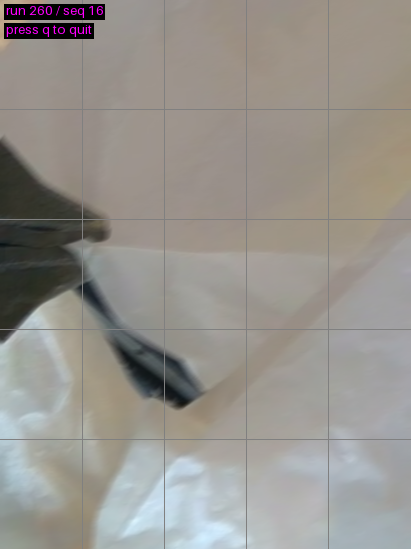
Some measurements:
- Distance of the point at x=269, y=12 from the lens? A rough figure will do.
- Approximately 208 millimetres.
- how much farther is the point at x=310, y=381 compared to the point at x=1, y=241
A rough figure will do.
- 45 millimetres more distance.
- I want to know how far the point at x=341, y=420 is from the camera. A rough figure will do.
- Looks like 137 millimetres.
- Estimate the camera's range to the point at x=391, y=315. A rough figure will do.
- Close to 139 millimetres.
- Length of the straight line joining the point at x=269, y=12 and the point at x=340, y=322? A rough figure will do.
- Approximately 107 millimetres.
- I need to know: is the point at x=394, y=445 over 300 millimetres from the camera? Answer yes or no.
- No
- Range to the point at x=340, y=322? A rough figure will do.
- Approximately 139 millimetres.
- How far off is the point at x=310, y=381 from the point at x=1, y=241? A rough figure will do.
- Looks like 67 millimetres.
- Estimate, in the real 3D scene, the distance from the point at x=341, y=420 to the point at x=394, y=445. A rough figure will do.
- roughly 11 millimetres
